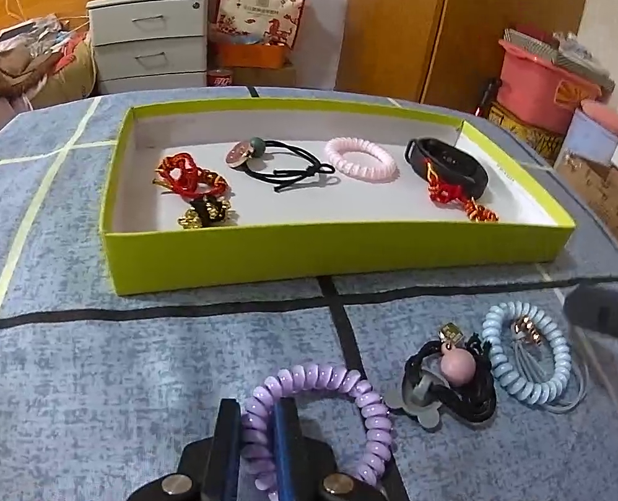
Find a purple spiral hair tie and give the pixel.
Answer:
[360,403]

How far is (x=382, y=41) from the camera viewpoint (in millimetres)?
1216

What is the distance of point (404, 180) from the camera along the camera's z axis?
0.853 ft

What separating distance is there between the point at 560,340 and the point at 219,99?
258mm

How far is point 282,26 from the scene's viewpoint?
4.569 feet

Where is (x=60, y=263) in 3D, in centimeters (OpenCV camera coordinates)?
(-11.8, 0.2, 15.5)

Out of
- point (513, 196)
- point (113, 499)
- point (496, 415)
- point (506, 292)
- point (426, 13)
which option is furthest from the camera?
point (426, 13)

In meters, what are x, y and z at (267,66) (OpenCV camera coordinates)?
(-0.146, -0.771, 1.447)

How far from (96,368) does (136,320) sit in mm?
27

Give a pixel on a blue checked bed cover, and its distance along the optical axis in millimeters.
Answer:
[75, 381], 113 millimeters

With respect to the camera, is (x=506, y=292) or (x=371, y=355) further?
(x=506, y=292)

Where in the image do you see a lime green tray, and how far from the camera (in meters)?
(323, 258), 0.166 meters

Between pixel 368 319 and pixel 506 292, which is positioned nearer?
pixel 368 319

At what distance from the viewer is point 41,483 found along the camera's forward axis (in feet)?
0.271

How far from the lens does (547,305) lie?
0.195 meters

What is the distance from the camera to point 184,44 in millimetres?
1097

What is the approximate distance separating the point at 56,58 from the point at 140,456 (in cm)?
125.1

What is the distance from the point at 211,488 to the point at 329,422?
0.060 metres

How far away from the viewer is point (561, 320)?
0.189m

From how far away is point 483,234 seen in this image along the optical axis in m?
0.185

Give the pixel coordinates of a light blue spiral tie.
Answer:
[527,360]

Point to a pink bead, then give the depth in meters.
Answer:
(458, 363), 0.137 meters

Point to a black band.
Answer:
[447, 165]
